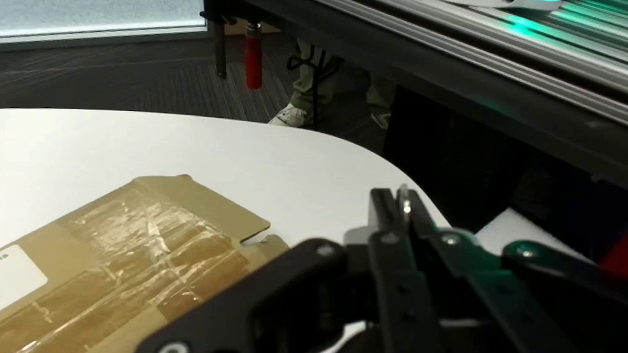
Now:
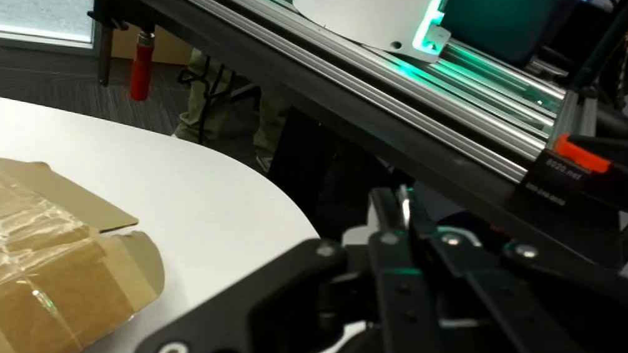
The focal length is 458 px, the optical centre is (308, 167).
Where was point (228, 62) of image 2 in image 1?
[331, 49]
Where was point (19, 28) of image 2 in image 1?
[145, 23]
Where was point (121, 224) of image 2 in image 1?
[256, 230]
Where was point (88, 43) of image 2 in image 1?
[203, 26]
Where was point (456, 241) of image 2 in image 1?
on the gripper
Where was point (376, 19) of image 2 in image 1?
out of view
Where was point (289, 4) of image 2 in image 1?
out of view
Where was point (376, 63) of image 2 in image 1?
[486, 26]
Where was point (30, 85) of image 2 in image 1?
[161, 74]
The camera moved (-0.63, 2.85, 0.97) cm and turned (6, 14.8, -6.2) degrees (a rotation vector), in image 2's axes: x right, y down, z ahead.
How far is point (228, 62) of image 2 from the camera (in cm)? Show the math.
In image 1: (331, 49)
Lens distortion: small
Corrected for the turn = (331, 49) rotated by (-6, -14.8, 6.2) degrees = (222, 94)
Shift in y = 94 - 62 = 32 px
Pixels from centre = 94 - 167 = -73 px
Depth = (focal length * move down - pixels from centre * move ahead) / shift = (458 * 2.85 - (-73) * 0.97) / 32 = (1305.3 - (-70.81)) / 32 = 1376.11 / 32 = 43.0 cm
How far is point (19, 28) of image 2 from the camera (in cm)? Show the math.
In image 1: (145, 23)
Lens distortion: small
Corrected for the turn = (145, 23) rotated by (-6, -14.8, 6.2) degrees = (20, 34)
Shift in y = 34 - 28 = 6 px, too small to triangulate
Depth: about 233.9 cm
